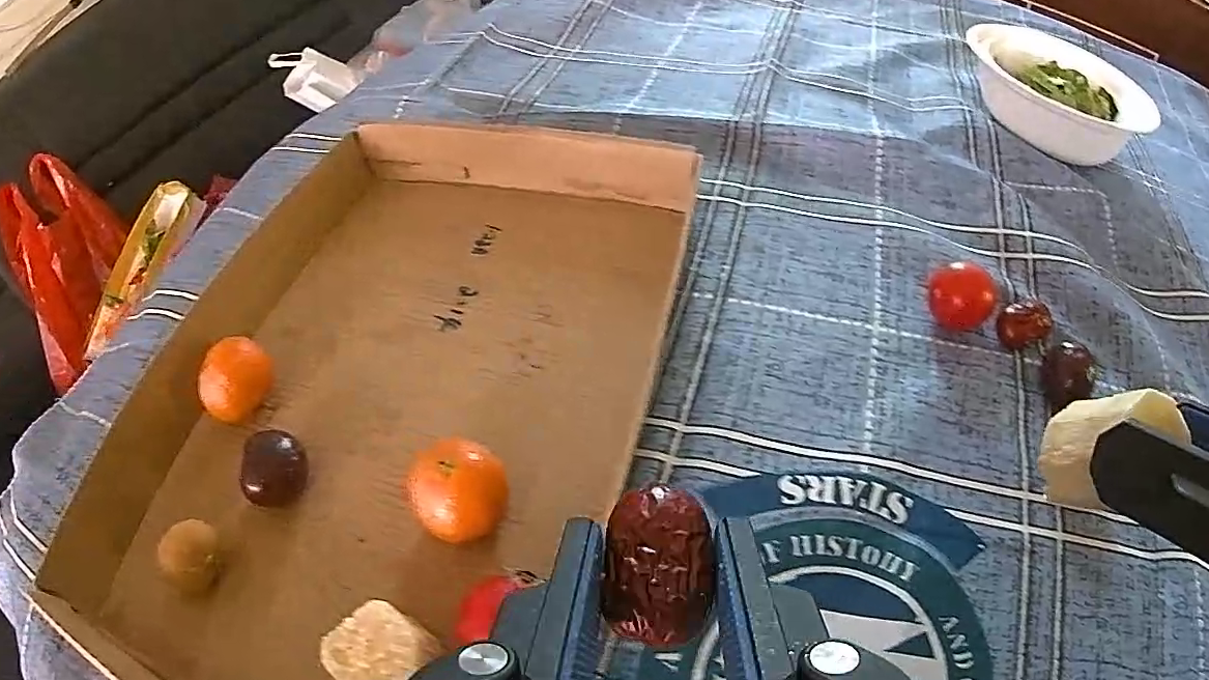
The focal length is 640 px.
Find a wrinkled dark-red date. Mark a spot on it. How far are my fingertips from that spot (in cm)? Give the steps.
Where the fingertips would meet: pixel (653, 538), depth ≈ 13.1 cm
Wrinkled dark-red date: pixel (659, 566), depth ≈ 11.2 cm
Ahead = object depth - fingertip depth = 11.2 - 13.1 = -1.9 cm
Right of the fingertips ≈ 0.1 cm
Down from the fingertips ≈ 0.0 cm
Total distance = sqrt(ahead^2 + right^2 + down^2) = sqrt((-1.9)^2 + 0.1^2 + 0.0^2) = 1.9 cm
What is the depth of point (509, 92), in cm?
40.5
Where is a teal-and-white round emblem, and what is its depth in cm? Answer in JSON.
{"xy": [963, 641], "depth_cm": 18.6}
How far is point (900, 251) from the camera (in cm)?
29.8
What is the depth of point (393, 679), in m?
0.157
